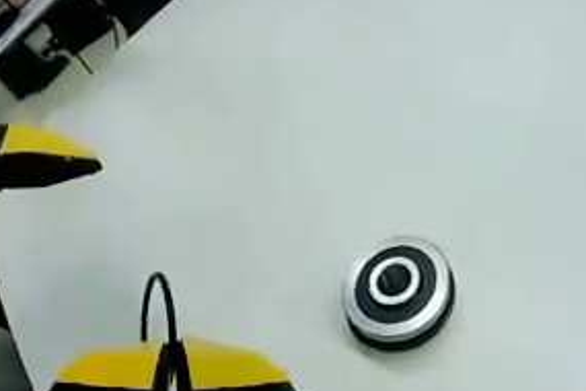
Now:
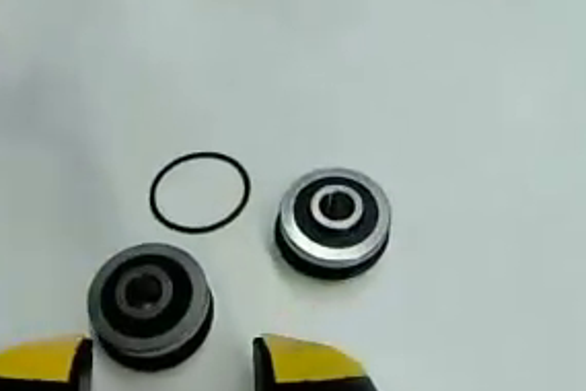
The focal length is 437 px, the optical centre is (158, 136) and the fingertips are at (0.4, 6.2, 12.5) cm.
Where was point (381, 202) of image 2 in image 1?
[431, 251]
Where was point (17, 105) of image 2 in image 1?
[56, 325]
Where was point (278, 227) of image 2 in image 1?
[350, 323]
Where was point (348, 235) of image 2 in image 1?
[415, 301]
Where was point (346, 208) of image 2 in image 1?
[403, 278]
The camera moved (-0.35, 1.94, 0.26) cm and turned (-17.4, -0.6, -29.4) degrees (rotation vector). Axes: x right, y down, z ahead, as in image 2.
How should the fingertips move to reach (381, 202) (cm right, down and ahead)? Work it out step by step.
In image 1: (431, 251)
Lens distortion: too large to triangulate
Depth: about 14.2 cm
Right of the camera: about 8.0 cm
Down from the camera: about 2.4 cm
Offset = (right, down, depth) - fingertips = (8.0, 2.4, 14.2) - (0.4, 6.2, 12.5) = (7.6, -3.8, 1.7) cm
If I closed now, would that point be between the fingertips? no
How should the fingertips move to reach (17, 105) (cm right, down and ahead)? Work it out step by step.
In image 1: (56, 325)
Lens distortion: too large to triangulate
Depth: about 26.9 cm
Right of the camera: about -9.0 cm
Down from the camera: about -2.0 cm
Offset = (right, down, depth) - fingertips = (-9.0, -2.0, 26.9) - (0.4, 6.2, 12.5) = (-9.4, -8.2, 14.4) cm
If I closed now, would that point be between the fingertips? no
